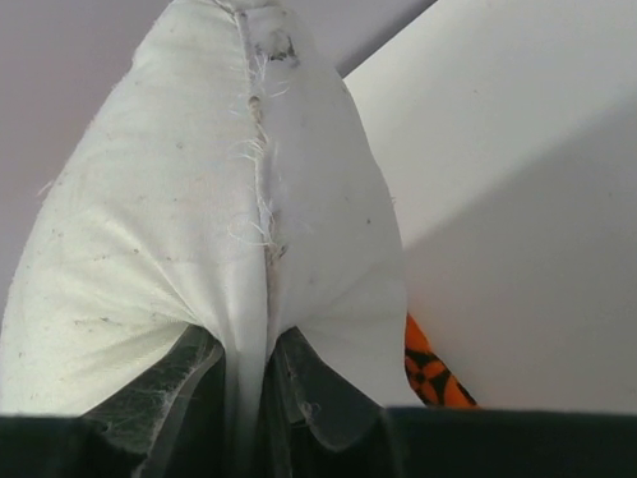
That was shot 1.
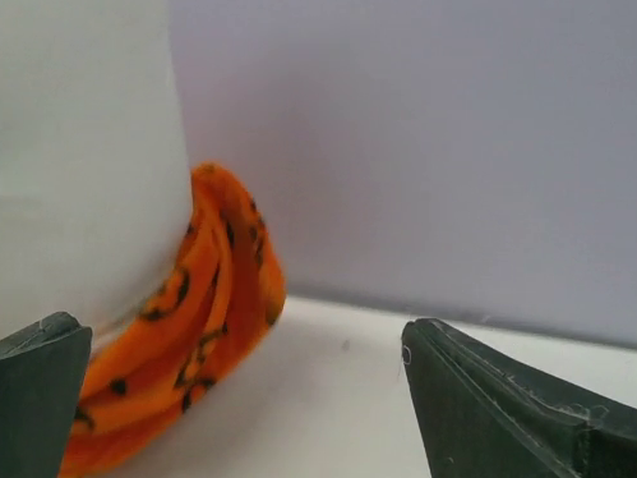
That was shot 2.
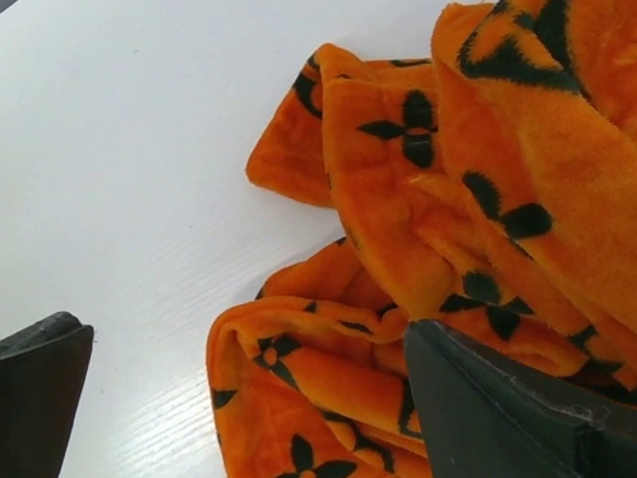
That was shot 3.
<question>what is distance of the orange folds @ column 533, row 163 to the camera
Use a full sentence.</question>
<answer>The estimated depth of the orange folds @ column 533, row 163 from the camera is 20.9 centimeters.</answer>
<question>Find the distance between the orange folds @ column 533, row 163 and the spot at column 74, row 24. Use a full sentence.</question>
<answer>The direct distance between the orange folds @ column 533, row 163 and the spot at column 74, row 24 works out to 37.5 centimeters.</answer>
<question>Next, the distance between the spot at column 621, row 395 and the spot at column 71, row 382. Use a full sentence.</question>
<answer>The direct distance between the spot at column 621, row 395 and the spot at column 71, row 382 works out to 24.6 centimeters.</answer>
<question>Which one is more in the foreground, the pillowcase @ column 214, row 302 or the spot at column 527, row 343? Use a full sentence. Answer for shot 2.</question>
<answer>Of the pillowcase @ column 214, row 302 and the spot at column 527, row 343, nearest the camera position is the pillowcase @ column 214, row 302.</answer>
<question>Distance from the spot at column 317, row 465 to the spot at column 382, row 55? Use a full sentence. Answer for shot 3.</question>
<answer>distance from the spot at column 382, row 55 to the spot at column 317, row 465 is roughly 27.1 centimeters</answer>
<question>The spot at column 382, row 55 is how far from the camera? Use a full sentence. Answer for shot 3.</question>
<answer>The distance between the lens and the spot at column 382, row 55 is 38.7 centimeters.</answer>
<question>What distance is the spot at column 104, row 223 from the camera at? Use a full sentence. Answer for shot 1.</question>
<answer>The camera is separated from the spot at column 104, row 223 by 13.8 centimeters.</answer>
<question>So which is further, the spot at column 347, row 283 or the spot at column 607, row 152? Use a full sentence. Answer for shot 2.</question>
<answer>Checking the spot at column 347, row 283 against the spot at column 607, row 152, the farther from the camera turns out to be the spot at column 347, row 283.</answer>
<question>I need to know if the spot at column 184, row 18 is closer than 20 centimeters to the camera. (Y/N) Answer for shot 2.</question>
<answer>N</answer>
